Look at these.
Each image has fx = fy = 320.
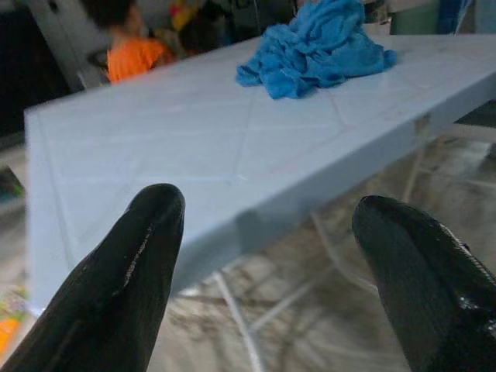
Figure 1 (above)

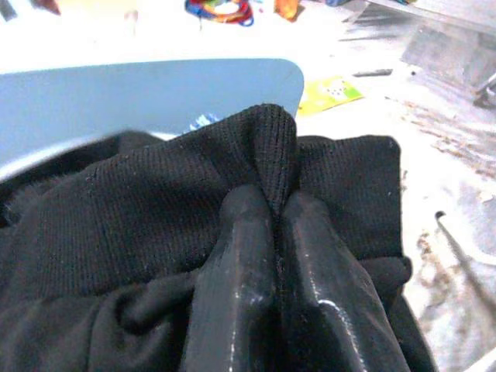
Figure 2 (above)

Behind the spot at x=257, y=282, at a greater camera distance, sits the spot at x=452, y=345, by 27.9 inches.
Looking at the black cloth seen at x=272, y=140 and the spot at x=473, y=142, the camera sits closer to the black cloth seen at x=272, y=140.
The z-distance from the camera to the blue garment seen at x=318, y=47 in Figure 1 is 19.0 inches.
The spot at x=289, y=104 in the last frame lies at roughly 12.6 inches from the camera.
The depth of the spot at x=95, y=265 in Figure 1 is 2.5 inches.
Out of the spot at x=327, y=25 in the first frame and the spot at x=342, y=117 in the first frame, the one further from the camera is the spot at x=327, y=25 in the first frame.
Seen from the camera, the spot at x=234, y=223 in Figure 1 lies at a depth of 9.4 inches.
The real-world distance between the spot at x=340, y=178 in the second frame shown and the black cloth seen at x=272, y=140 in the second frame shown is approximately 1.1 inches.
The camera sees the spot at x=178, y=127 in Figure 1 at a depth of 17.4 inches.
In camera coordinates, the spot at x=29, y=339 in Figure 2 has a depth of 3.2 inches.
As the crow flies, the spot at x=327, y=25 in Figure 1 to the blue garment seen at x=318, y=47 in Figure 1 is 1.4 inches.
